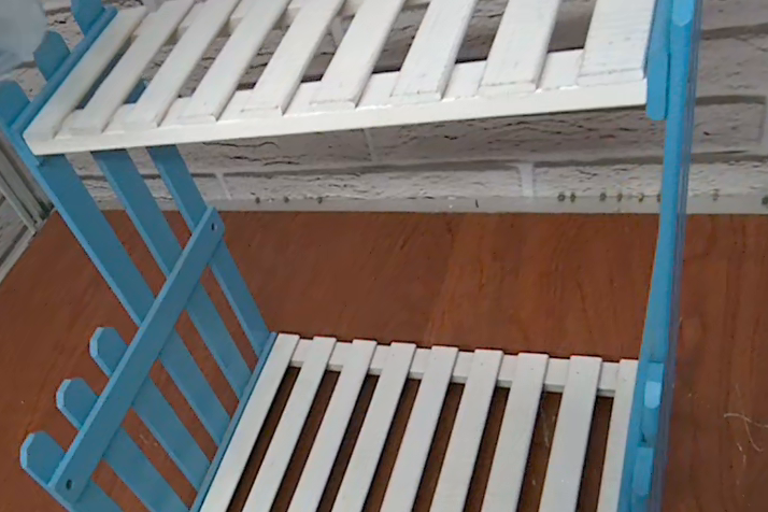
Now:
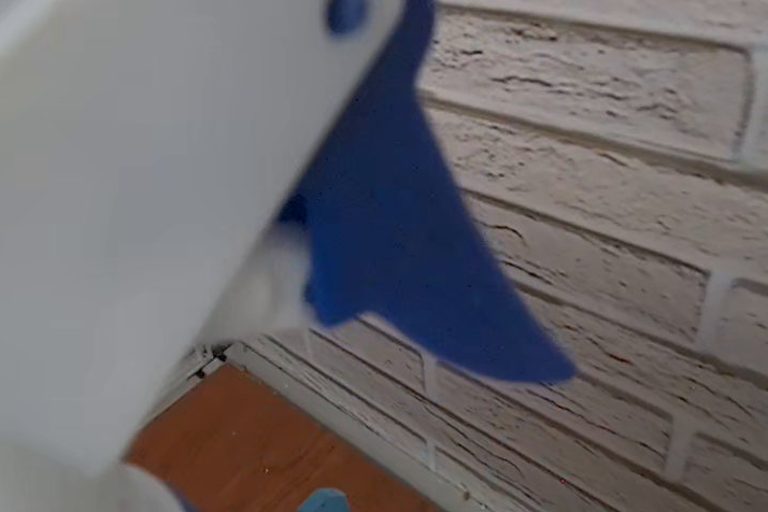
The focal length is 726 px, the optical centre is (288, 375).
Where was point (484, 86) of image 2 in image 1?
out of view
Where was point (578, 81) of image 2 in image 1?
out of view
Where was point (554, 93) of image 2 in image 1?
out of view
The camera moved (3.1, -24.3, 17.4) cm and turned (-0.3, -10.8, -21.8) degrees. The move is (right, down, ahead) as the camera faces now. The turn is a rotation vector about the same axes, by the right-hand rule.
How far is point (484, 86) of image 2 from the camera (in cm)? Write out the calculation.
In image 1: out of view, so can't triangulate
Depth ≈ 35.7 cm
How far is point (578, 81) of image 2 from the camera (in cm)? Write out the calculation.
In image 1: out of view, so can't triangulate
Depth ≈ 31.8 cm
